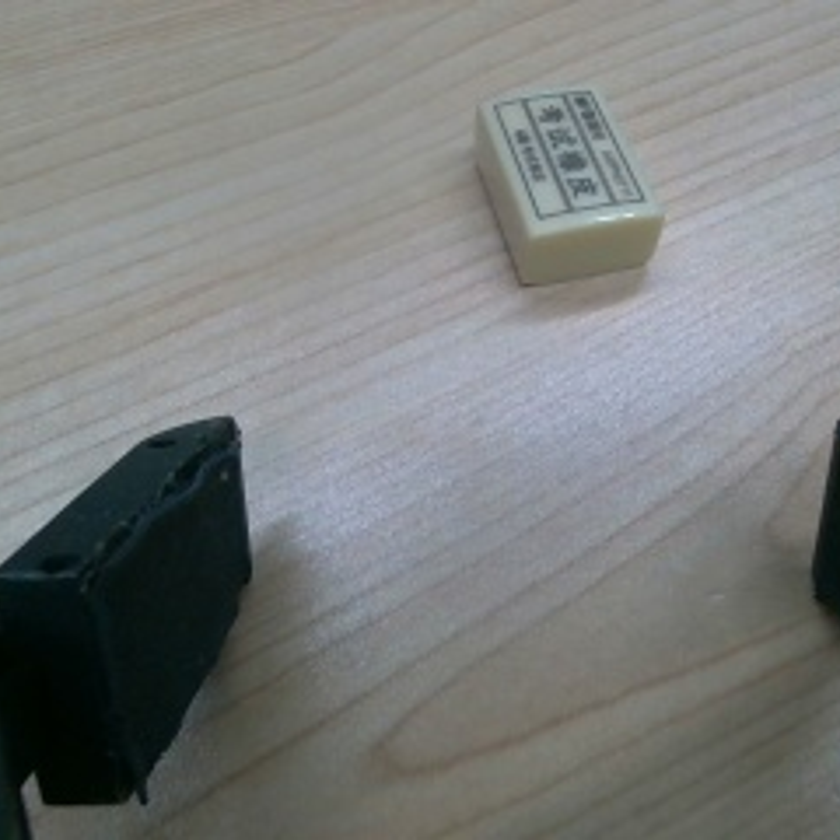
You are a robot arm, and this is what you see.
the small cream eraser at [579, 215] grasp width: 2.4 cm.
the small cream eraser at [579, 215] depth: 11.8 cm.
